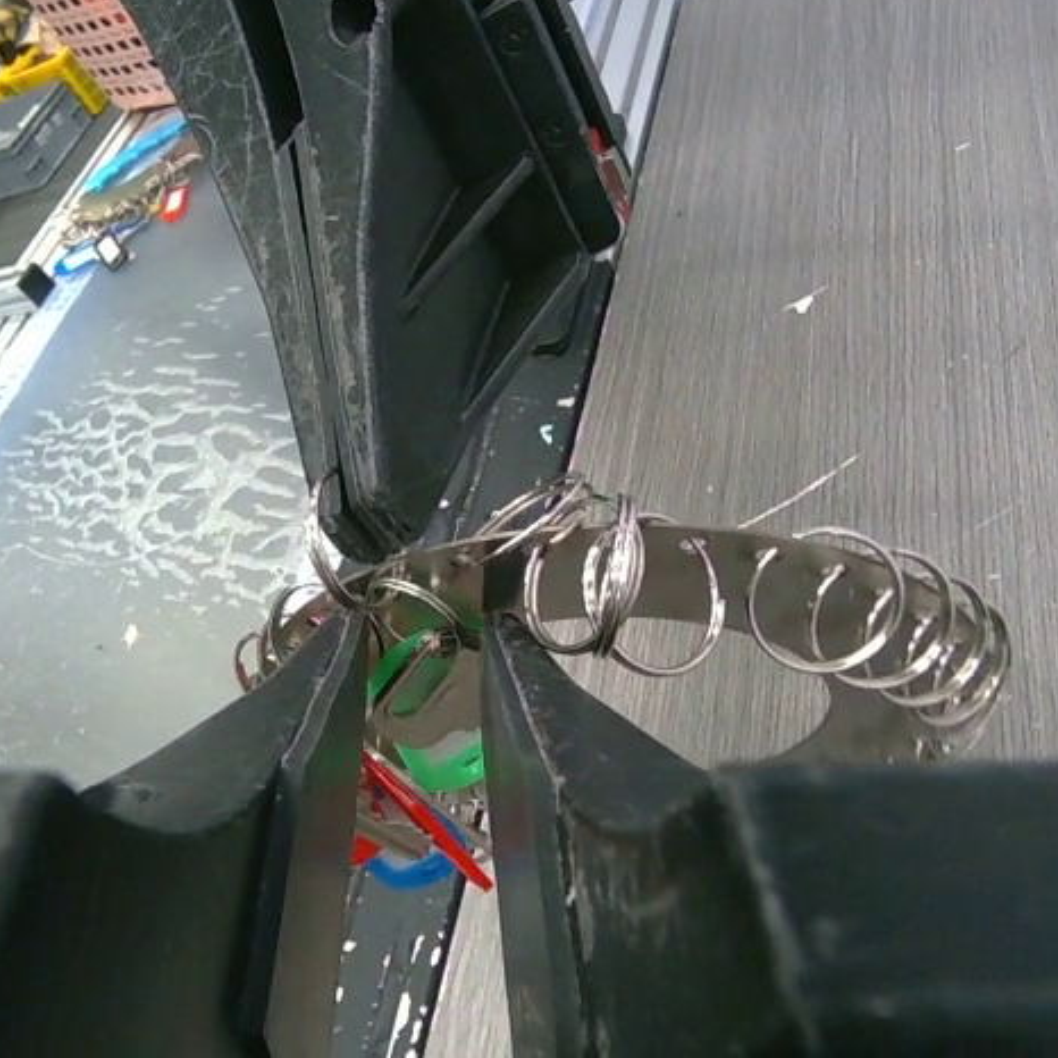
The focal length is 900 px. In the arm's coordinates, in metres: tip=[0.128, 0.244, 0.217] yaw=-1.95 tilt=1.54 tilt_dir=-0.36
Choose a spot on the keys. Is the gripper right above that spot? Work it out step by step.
Keys: pixel (430, 727)
Spot straight below the gripper: (430, 641)
Offset right in the image ≈ -0.004 m
Offset up in the image ≈ -0.010 m
Image right, in the arm's axes = (cos(yaw), sin(yaw)) = (cos(-1.95), sin(-1.95)) = (-0.370, -0.929)
Image up, in the arm's axes = (-sin(yaw), cos(yaw)) = (0.929, -0.370)
Move = offset right × image right + offset up × image up = -0.004 × (-0.370, -0.929) + (-0.010) × (0.929, -0.370) = (-0.008, 0.007) m
New position = tip + move = (0.128, 0.244) + (-0.008, 0.007) = (0.120, 0.251) m
Length of the move = √((-0.008)² + 0.007²) = 0.011 m
Lined up (within 0.02 m)? 0.011 < 0.02, so yes
